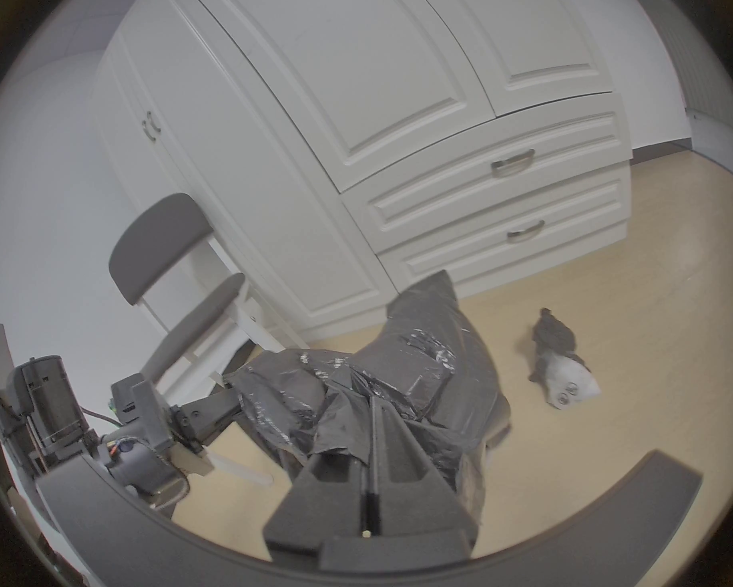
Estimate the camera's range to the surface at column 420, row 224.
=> About 0.489m.
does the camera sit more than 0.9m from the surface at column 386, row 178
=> No.
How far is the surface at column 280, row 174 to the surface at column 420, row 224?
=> About 0.379m.
